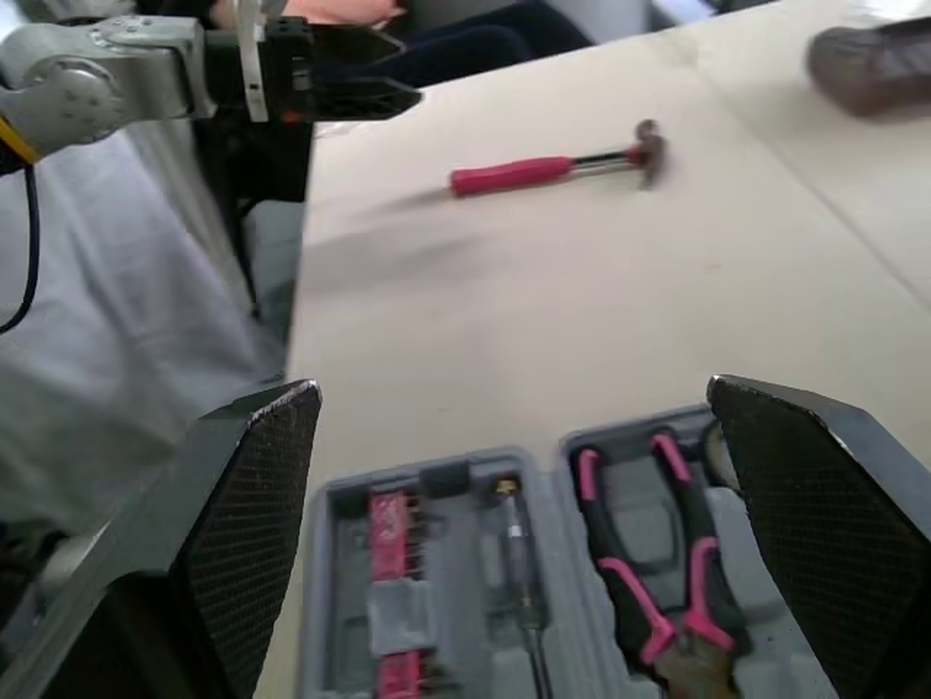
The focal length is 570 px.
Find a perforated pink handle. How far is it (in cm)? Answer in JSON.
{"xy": [538, 171], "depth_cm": 46.5}
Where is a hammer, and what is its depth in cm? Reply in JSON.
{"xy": [645, 156], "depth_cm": 45.1}
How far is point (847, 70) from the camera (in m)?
0.438
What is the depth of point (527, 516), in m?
0.271
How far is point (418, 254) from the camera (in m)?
0.442
